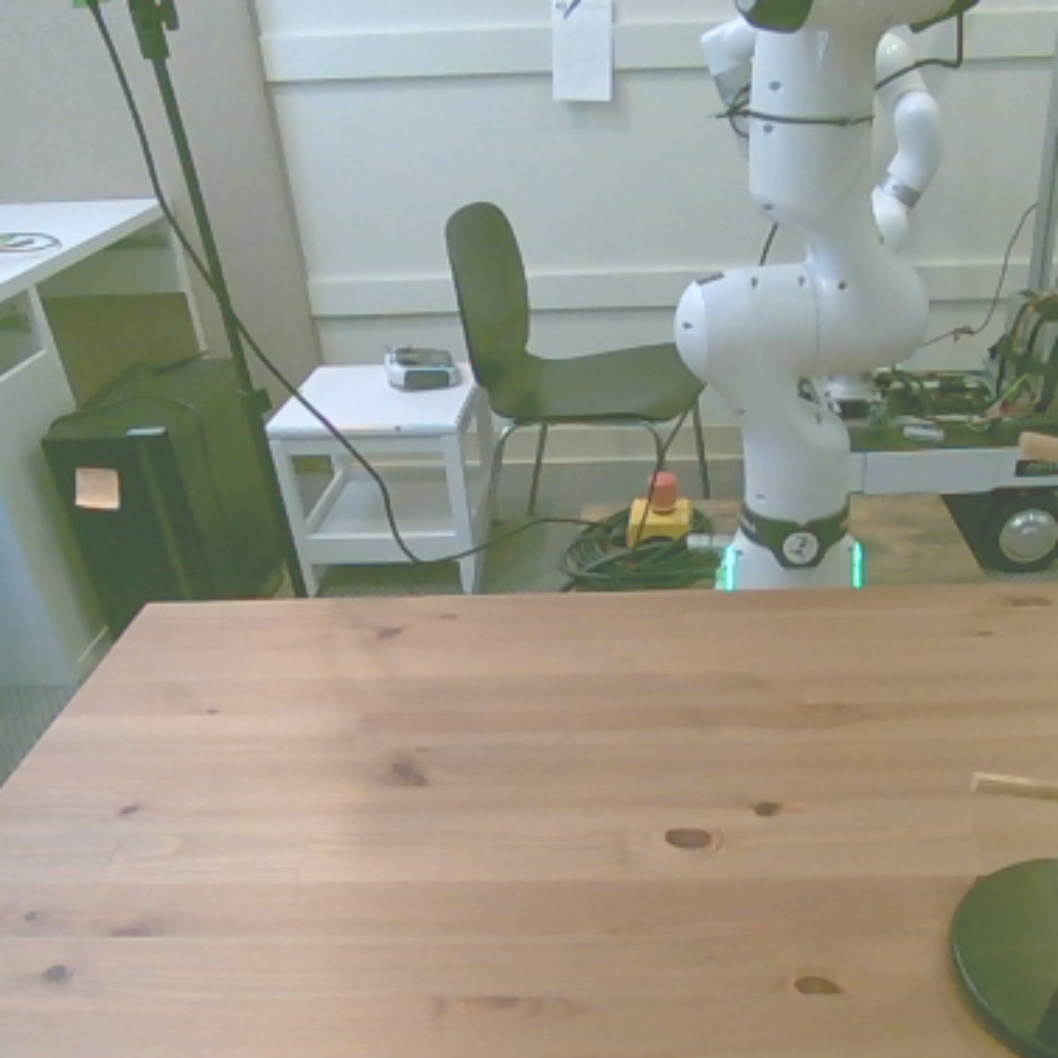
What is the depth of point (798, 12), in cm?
81.1
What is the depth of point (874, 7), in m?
0.822
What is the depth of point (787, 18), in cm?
81.6
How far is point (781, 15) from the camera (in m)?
0.813
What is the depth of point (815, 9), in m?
0.813
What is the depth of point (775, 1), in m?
0.799
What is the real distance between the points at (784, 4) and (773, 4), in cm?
0.8
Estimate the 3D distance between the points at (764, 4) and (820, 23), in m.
0.057
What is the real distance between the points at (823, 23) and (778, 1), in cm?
5.3
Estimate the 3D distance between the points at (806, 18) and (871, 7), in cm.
5.0
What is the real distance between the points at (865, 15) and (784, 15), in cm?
6.8
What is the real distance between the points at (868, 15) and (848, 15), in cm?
1.7
